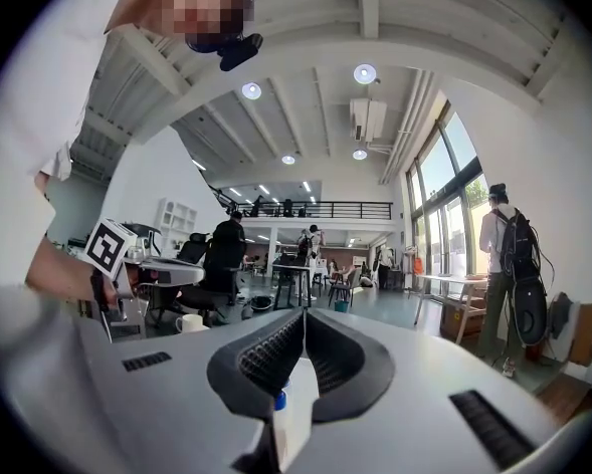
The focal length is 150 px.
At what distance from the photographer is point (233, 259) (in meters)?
1.77

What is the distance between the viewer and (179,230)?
142.15 inches

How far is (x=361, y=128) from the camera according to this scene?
3838mm

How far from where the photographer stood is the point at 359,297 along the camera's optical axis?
12.841ft

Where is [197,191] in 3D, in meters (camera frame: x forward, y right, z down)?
(4.138, -3.044, -1.384)

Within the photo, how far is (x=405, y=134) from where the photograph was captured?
3.63 m

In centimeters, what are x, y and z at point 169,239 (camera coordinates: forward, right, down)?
(337.5, -333.4, 8.3)

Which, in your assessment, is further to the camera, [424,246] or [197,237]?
[424,246]

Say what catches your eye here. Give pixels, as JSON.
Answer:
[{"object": "bottle", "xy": [289, 431]}]

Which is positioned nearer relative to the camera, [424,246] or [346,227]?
[424,246]

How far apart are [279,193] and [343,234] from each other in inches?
171.99

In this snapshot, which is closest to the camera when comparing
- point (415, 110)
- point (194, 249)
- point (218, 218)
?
point (194, 249)

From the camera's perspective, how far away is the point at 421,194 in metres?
3.90

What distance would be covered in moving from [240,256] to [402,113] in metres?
6.67

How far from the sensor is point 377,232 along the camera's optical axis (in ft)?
21.14

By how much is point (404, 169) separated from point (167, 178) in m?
7.96

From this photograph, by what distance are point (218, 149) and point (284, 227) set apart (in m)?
5.79

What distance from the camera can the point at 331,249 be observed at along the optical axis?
8.27 m
